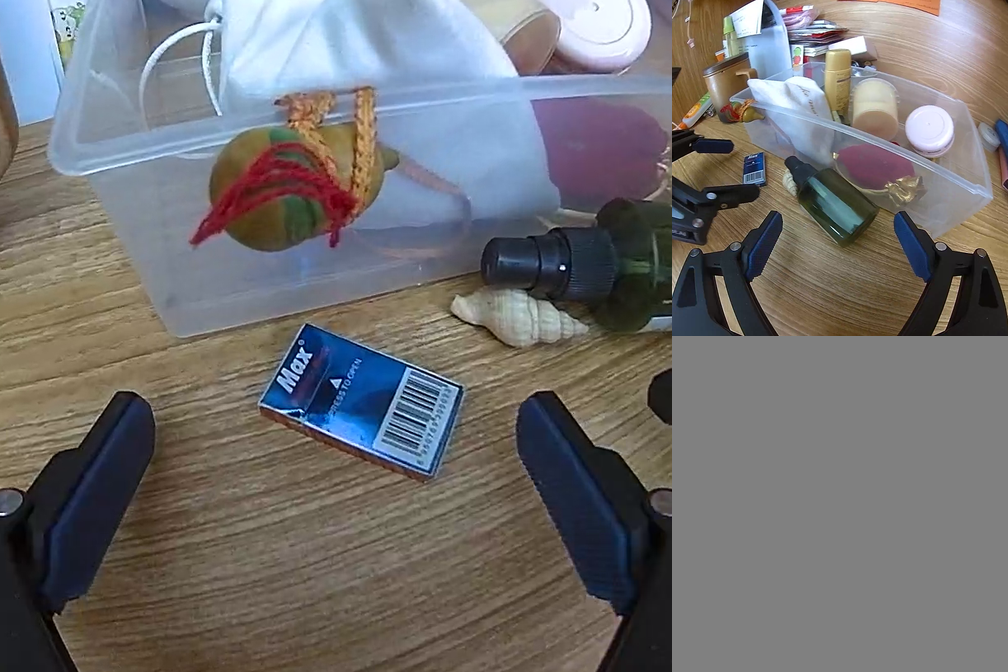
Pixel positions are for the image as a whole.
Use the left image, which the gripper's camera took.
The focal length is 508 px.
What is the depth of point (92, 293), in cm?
14.7
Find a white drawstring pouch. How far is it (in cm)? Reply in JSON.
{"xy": [369, 42], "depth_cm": 8.1}
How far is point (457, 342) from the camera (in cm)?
14.3
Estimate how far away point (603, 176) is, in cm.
13.6
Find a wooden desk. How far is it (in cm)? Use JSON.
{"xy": [303, 619], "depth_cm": 9.6}
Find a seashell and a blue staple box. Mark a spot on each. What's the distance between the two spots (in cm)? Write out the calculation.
Seashell: at (518, 315), depth ≈ 13.6 cm
Blue staple box: at (361, 413), depth ≈ 12.2 cm
Difference across the image ≈ 5.0 cm
Depth difference = 13.6 − 12.2 = 1.4 cm
Total distance = √(difference across the image² + depth difference²) = √(5.0² + 1.4²) = 5.2 cm
